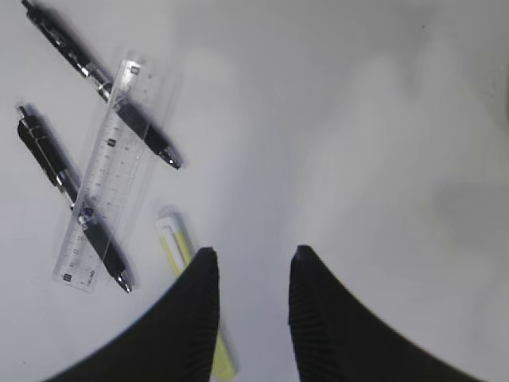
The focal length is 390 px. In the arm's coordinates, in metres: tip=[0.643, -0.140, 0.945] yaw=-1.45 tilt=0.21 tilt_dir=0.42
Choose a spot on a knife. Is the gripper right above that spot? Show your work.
Knife: pixel (179, 243)
Where the gripper would land: (261, 164)
Error right in the picture ≈ -0.056 m
Error up in the picture ≈ -0.053 m
Picture right, in the arm's axes = (cos(yaw), sin(yaw)) = (cos(-1.45), sin(-1.45)) = (0.121, -0.993)
Picture up, in the arm's axes = (-sin(yaw), cos(yaw)) = (0.993, 0.121)
Move = error right · picture right + error up · picture up = -0.056 · (0.121, -0.993) + (-0.053) · (0.993, 0.121) = (-0.059, 0.049) m
Goal = tip + move = (0.643, -0.140) + (-0.059, 0.049) = (0.584, -0.091) m
Length of the move = √((-0.059)² + 0.049²) = 0.077 m
Lined up (within 0.02 m)? 0.077 ≥ 0.02, so no
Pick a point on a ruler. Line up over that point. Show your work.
Ruler: pixel (104, 176)
Where the gripper would land: (261, 164)
Error right in the picture ≈ -0.107 m
Error up in the picture ≈ -0.008 m
Picture right, in the arm's axes = (cos(yaw), sin(yaw)) = (cos(-1.45), sin(-1.45)) = (0.121, -0.993)
Picture up, in the arm's axes = (-sin(yaw), cos(yaw)) = (0.993, 0.121)
Move = error right · picture right + error up · picture up = -0.107 · (0.121, -0.993) + (-0.008) · (0.993, 0.121) = (-0.021, 0.105) m
Goal = tip + move = (0.643, -0.140) + (-0.021, 0.105) = (0.622, -0.035) m
Length of the move = √((-0.021)² + 0.105²) = 0.107 m
Lined up before moving (within 0.02 m)? 0.107 ≥ 0.02, so no
